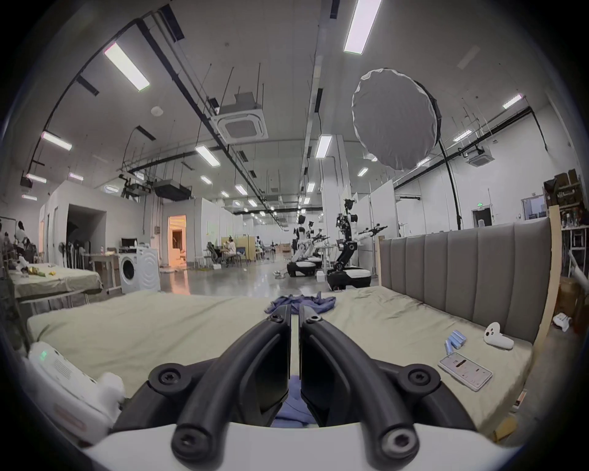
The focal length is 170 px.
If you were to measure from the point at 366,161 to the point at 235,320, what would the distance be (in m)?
9.087

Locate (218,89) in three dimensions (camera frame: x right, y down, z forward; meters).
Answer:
(-2.176, -4.212, 3.558)

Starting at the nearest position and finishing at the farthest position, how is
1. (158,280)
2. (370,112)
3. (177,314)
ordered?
(177,314) < (370,112) < (158,280)

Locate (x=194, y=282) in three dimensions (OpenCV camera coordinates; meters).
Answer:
(-2.572, 1.197, 3.909)

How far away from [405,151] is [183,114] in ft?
20.991

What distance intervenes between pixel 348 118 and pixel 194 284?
7104mm

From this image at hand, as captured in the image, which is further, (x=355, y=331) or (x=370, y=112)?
(x=370, y=112)

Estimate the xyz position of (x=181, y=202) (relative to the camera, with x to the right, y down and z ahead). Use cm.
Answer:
(-514.9, -152.8, 684.0)

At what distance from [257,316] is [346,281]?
2.024 metres

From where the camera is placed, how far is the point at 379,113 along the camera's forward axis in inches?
40.94

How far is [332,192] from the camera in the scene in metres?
6.597

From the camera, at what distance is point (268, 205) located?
28.518 ft

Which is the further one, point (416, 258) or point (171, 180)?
point (171, 180)

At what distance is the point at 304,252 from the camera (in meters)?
4.565

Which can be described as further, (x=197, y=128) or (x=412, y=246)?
(x=197, y=128)

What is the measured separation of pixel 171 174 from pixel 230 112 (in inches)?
241.21

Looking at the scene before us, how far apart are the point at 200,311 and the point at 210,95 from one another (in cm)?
578.3

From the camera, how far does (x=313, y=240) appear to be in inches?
174.14

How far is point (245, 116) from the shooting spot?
2811 mm

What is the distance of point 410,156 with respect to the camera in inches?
41.01

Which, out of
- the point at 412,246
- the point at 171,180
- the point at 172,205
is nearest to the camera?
the point at 412,246

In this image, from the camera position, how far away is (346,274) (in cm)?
257.7

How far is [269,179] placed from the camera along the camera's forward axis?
8.714 meters
